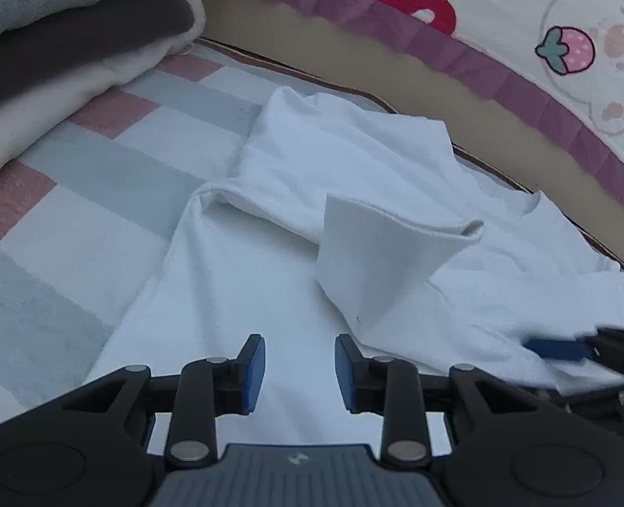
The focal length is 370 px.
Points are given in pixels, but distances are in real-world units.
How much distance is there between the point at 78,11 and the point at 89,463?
11.41 inches

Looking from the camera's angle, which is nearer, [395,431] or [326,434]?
[395,431]

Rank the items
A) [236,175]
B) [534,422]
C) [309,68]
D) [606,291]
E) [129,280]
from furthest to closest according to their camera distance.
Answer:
1. [309,68]
2. [606,291]
3. [236,175]
4. [129,280]
5. [534,422]

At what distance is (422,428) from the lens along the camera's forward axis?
6.6 centimetres

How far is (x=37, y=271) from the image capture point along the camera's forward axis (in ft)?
0.571

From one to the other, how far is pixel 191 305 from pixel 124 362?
0.049 m

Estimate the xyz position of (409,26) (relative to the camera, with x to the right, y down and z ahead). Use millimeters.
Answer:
(112, -254, 350)

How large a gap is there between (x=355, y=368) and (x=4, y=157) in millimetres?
263

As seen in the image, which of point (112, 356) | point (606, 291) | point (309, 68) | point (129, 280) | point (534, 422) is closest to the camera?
point (534, 422)

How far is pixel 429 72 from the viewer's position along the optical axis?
1.262ft

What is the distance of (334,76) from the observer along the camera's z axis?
424mm

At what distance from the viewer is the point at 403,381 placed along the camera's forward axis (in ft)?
0.290

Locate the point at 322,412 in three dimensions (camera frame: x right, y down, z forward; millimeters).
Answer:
(6, 80, 176)

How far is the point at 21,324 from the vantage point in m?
0.153

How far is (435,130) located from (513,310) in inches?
7.98

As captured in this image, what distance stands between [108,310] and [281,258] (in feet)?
0.354

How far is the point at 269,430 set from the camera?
162mm

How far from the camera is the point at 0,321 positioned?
0.485 ft

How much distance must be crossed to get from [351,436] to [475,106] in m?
0.392

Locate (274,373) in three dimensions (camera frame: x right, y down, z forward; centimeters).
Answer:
(-1.9, 6.1, 18.2)

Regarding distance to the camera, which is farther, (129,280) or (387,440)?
(129,280)

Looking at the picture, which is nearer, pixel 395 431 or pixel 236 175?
pixel 395 431

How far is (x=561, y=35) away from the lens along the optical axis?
0.293 meters
